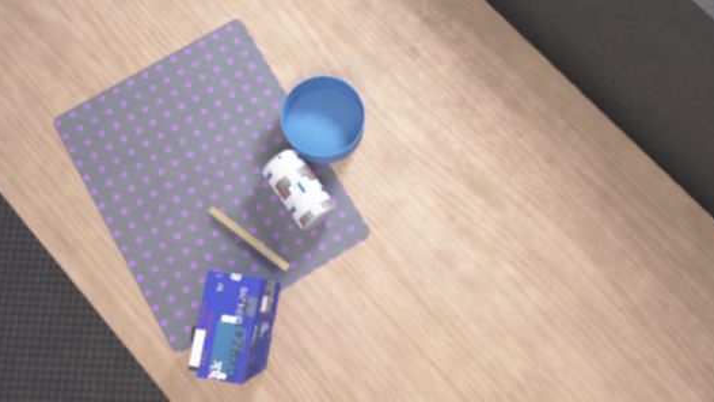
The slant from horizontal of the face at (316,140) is 0°.
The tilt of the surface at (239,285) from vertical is 90°.
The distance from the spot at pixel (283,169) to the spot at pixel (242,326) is 0.282 meters.
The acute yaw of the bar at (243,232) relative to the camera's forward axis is 51°.
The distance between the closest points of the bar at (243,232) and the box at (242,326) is 0.021 meters.
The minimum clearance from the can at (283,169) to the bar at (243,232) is 0.059 meters.
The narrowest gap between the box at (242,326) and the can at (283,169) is 0.091 meters.
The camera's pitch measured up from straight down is 9°.
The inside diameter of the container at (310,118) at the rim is 0.134 meters.
